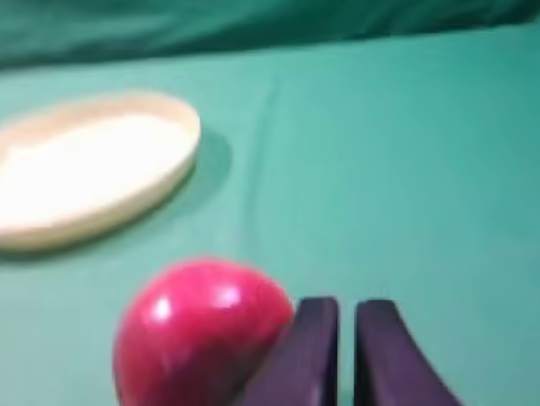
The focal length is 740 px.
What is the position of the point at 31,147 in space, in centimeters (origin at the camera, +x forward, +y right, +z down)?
(62.1, -19.0, -4.5)

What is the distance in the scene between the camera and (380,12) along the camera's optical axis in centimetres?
72.9

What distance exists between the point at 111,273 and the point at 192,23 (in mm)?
375

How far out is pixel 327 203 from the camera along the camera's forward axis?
18.97 inches

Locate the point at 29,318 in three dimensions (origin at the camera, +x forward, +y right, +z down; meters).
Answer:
(0.447, -0.135, 0.064)

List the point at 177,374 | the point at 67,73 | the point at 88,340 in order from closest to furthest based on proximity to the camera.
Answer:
the point at 177,374 < the point at 88,340 < the point at 67,73

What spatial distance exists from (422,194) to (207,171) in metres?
0.162

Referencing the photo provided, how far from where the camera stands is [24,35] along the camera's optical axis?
805 mm

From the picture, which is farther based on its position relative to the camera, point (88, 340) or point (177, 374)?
point (88, 340)

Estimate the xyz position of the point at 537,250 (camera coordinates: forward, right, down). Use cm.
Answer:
(40.2, 14.6, 2.6)

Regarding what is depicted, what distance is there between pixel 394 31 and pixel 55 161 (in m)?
0.350

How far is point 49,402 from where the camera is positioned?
38.7 cm

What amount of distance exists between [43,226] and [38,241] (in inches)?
0.63

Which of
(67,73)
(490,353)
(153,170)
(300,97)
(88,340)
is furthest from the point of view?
(67,73)

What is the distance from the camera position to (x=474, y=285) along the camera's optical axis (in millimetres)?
388

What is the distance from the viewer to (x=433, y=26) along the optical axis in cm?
72.7

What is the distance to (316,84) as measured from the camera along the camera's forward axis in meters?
0.644

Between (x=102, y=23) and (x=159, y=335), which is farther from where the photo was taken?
(x=102, y=23)

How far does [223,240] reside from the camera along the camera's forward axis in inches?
18.56

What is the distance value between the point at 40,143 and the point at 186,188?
162 millimetres

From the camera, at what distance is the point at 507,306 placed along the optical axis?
371 millimetres

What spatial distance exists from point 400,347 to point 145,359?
0.209 metres

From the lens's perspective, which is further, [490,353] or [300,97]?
[300,97]
